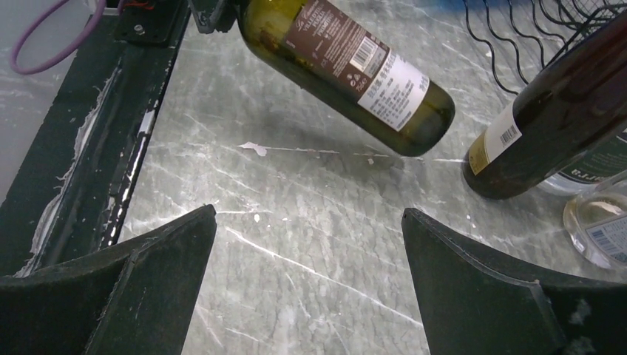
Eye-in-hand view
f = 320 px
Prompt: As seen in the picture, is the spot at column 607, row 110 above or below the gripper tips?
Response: above

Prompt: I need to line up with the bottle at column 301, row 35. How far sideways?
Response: 0.9 cm to the left

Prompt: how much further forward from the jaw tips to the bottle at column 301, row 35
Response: 17.0 cm

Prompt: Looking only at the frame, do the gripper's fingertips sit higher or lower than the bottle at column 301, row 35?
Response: lower

